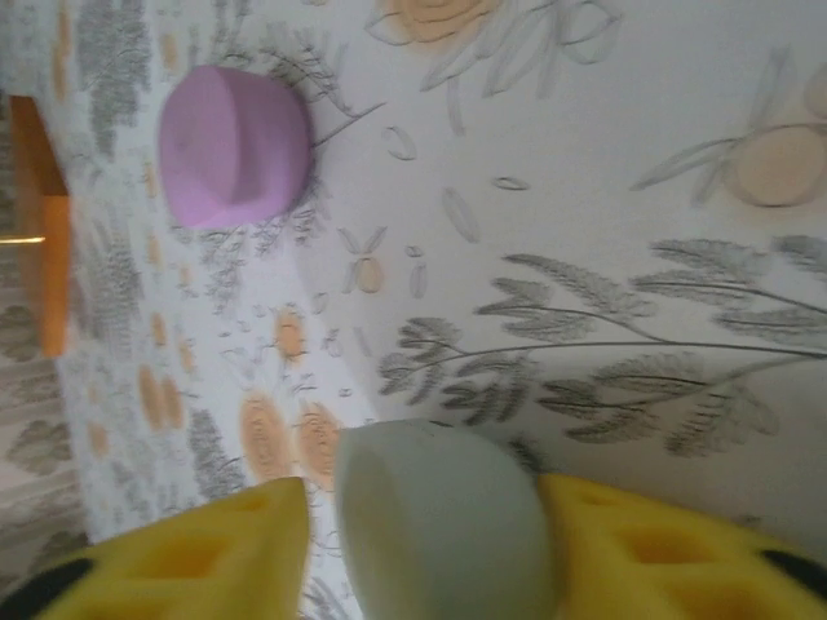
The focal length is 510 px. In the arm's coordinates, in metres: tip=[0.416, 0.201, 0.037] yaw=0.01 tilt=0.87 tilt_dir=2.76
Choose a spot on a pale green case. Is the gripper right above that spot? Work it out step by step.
Pale green case: at (438, 491)
Spot straight below the gripper: (423, 501)
Gap right in the picture ≈ 0.009 m
Gap up in the picture ≈ 0.008 m
Picture right, in the arm's axes = (cos(yaw), sin(yaw)) = (cos(0.01), sin(0.01)) = (1.000, 0.010)
Picture up, in the arm's axes = (-sin(yaw), cos(yaw)) = (-0.010, 1.000)
Move = gap right * picture right + gap up * picture up = 0.009 * (1.000, 0.010) + 0.008 * (-0.010, 1.000) = (0.009, 0.008) m
New position = tip + move = (0.416, 0.201) + (0.009, 0.008) = (0.425, 0.209) m
Distance to move = sqrt(0.009^2 + 0.008^2) = 0.012 m
Lined up (within 0.02 m)? 0.012 < 0.02, so yes
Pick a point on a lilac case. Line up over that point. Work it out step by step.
Lilac case: at (233, 142)
Spot straight below the gripper: (423, 501)
Gap right in the picture ≈ -0.060 m
Gap up in the picture ≈ 0.072 m
Picture right, in the arm's axes = (cos(yaw), sin(yaw)) = (cos(0.01), sin(0.01)) = (1.000, 0.010)
Picture up, in the arm's axes = (-sin(yaw), cos(yaw)) = (-0.010, 1.000)
Move = gap right * picture right + gap up * picture up = -0.060 * (1.000, 0.010) + 0.072 * (-0.010, 1.000) = (-0.061, 0.071) m
New position = tip + move = (0.416, 0.201) + (-0.061, 0.071) = (0.355, 0.272) m
Distance to move = sqrt((-0.061)^2 + 0.071^2) = 0.094 m
Already lined up (within 0.02 m)? 0.094 >= 0.02, so no
